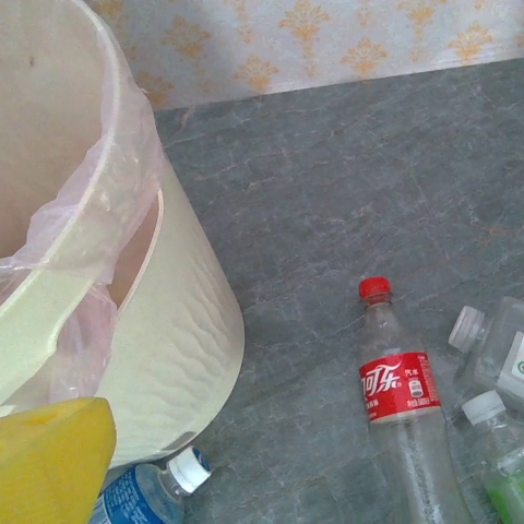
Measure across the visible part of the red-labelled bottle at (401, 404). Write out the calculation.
Actual size ~ 5.9 cm
Edges: (368, 414), (437, 395)
Size in the image = sqrt((437 - 368)**2 + (414 - 395)**2) = 72 px
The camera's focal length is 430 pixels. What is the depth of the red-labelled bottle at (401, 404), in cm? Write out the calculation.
Distance = focal length * actual size / size in the image = 430 * 5.9 / 72 = 35.2 cm
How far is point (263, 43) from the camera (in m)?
0.524
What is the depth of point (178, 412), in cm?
31.6
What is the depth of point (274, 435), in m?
0.390
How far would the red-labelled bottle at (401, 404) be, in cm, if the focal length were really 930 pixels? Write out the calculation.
Distance = focal length * actual size / size in the image = 930 * 5.9 / 72 = 76.2 cm
